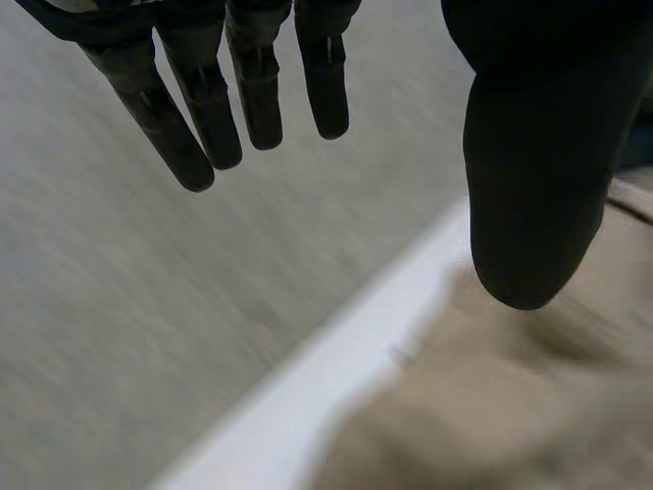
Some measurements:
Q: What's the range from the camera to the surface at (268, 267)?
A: 66.2 cm
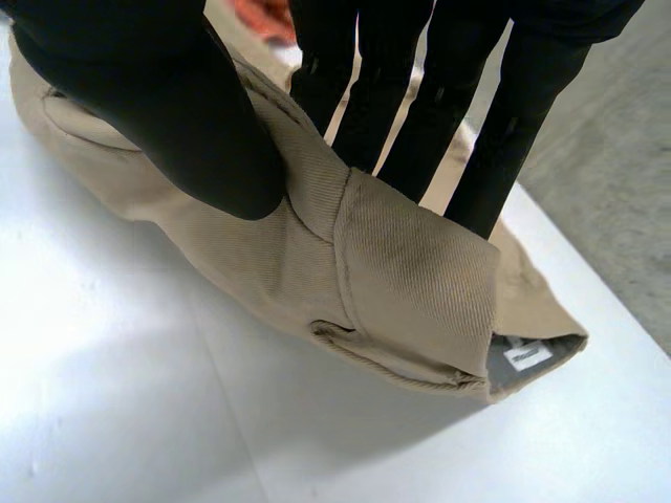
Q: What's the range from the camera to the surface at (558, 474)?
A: 27.7 cm
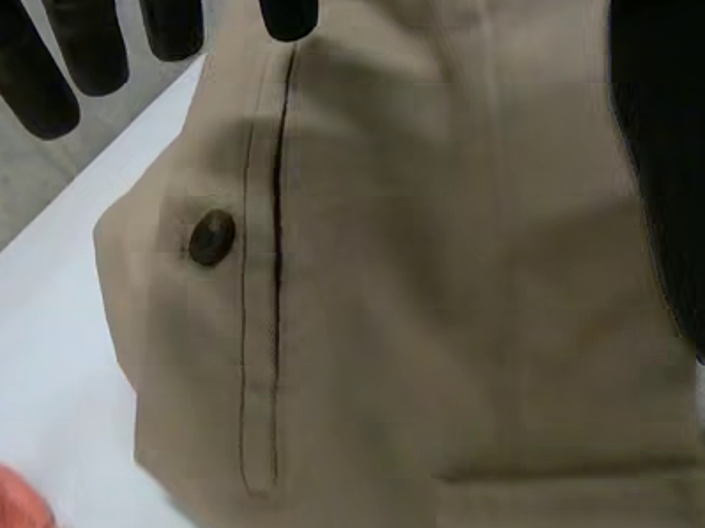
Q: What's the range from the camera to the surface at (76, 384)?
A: 30.3 cm
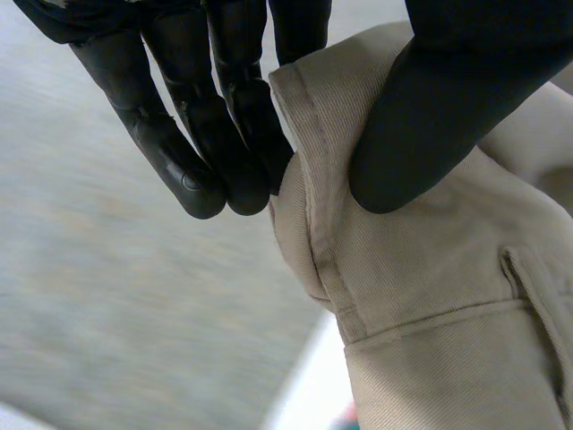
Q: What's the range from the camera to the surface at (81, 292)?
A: 55.4 cm
